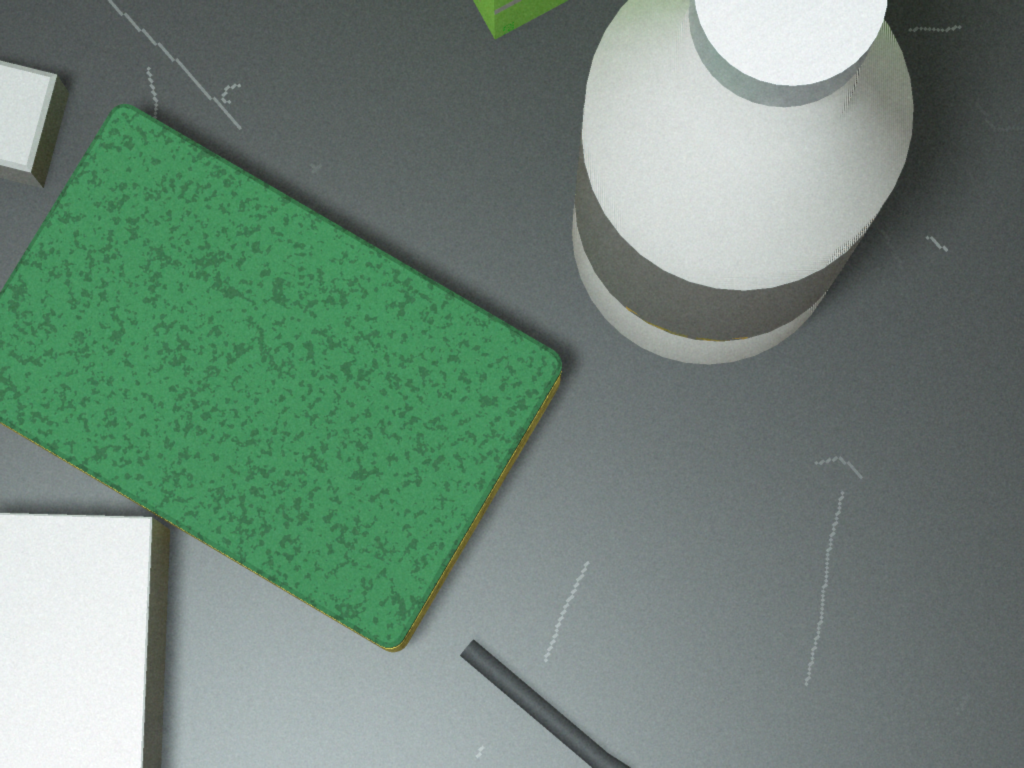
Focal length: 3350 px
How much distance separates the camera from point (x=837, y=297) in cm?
Point (x=837, y=297) sits about 75 centimetres away.
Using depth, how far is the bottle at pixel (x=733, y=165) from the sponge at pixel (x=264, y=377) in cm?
My estimate is 17 centimetres.
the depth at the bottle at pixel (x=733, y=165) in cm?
That's 57 centimetres.
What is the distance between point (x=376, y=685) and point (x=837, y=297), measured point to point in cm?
It's about 13 centimetres.
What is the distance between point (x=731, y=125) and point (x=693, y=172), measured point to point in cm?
Estimated: 3 centimetres.
